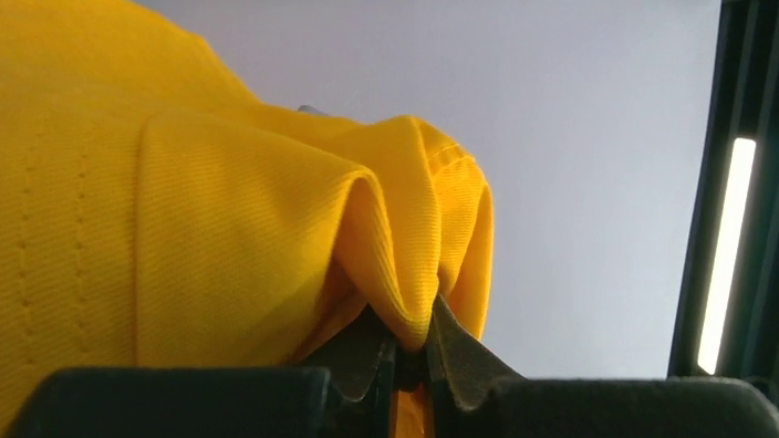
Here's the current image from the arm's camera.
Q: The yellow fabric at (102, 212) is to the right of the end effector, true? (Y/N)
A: N
